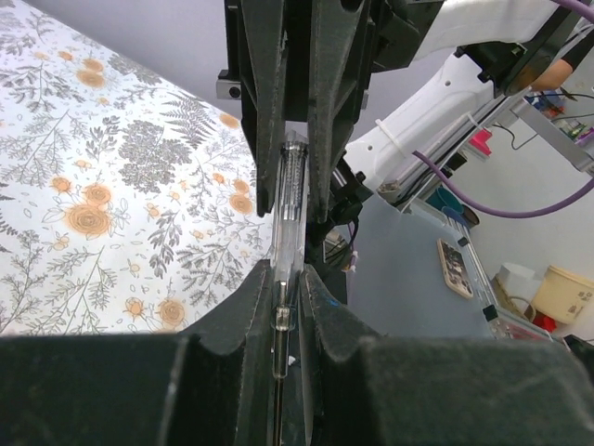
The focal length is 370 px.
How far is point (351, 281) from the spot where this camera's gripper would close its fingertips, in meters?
0.460

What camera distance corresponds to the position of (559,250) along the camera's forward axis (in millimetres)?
2069

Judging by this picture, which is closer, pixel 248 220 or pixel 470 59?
pixel 470 59

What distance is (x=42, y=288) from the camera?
13.25 inches

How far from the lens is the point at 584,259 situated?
6.416 ft

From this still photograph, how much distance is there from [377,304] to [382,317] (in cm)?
2.3

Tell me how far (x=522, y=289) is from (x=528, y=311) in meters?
0.124

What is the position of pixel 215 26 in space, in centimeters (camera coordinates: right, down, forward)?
(-13.2, -35.7, 64.6)

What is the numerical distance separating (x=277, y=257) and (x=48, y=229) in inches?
13.46

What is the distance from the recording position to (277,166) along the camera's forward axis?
0.146 meters

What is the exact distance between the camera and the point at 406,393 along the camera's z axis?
30 millimetres

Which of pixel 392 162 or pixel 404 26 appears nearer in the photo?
pixel 404 26

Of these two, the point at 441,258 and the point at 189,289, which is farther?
the point at 441,258

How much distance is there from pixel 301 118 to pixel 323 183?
7.5cm

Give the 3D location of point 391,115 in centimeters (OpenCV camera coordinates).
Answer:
(13.3, -14.5, 47.8)

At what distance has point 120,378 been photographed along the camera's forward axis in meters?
0.031

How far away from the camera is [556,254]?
2.075 m

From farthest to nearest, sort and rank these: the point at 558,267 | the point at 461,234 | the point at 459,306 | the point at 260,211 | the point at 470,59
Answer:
the point at 558,267 → the point at 461,234 → the point at 459,306 → the point at 470,59 → the point at 260,211

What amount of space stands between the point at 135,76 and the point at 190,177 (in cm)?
23.7

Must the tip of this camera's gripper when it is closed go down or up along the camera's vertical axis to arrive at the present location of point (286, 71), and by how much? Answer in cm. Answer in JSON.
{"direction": "up", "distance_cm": 9.2}

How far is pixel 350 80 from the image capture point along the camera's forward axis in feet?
0.495

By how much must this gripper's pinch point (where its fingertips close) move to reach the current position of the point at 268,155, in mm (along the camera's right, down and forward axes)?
(-6, -43, -20)

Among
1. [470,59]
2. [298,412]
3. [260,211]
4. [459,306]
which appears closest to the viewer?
[260,211]

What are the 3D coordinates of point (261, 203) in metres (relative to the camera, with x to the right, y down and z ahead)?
(-0.010, -0.008, 0.131)

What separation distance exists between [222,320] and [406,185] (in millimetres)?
835

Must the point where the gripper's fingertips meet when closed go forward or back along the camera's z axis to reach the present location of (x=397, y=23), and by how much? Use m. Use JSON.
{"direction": "forward", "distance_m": 0.098}

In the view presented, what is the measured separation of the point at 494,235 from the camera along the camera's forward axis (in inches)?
95.10
